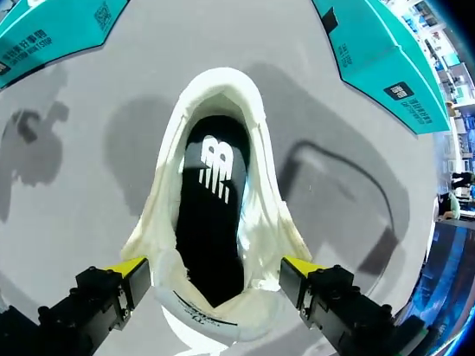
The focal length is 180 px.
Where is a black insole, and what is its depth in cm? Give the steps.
Location: (217, 146)
Edge pixels: (179, 209), (240, 212)
Apparent size = sqrt((240 - 179)^2 + (212 - 209)^2) = 61 px
True size: about 5.6 cm
Depth = focal length * true size / apparent size = 180 * 5.6 / 61 = 16.5 cm
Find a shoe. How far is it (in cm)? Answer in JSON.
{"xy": [215, 230], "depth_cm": 16.8}
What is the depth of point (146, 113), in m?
0.193
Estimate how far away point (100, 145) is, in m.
0.190
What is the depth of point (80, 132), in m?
0.186
